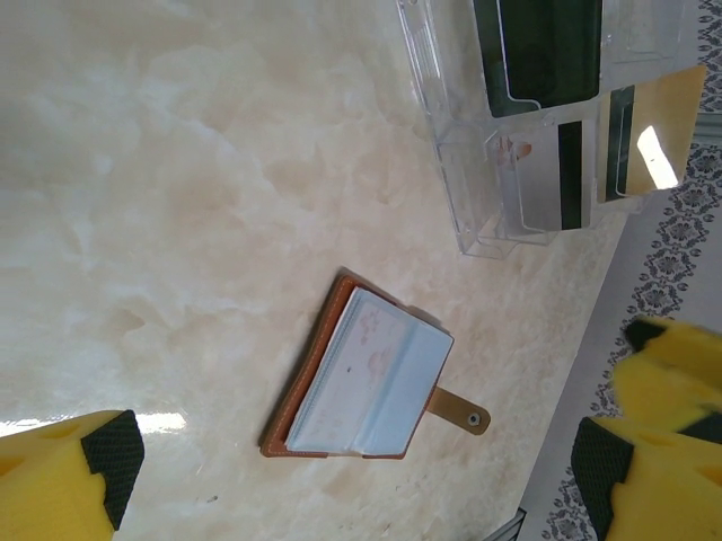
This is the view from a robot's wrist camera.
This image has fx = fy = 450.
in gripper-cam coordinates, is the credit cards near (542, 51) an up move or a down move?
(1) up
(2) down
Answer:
(1)
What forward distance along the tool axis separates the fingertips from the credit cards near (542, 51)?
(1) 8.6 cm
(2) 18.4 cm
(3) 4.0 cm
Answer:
(2)
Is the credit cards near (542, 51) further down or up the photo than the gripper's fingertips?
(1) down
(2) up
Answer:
(2)
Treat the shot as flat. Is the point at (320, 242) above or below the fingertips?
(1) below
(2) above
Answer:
(2)
